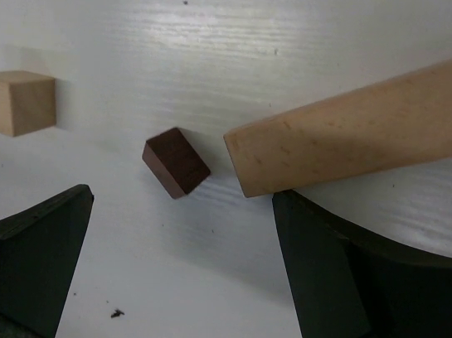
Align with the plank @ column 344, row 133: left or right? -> Right for the plank @ column 344, row 133.
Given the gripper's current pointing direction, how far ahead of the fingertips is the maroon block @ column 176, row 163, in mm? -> Estimated 9mm.
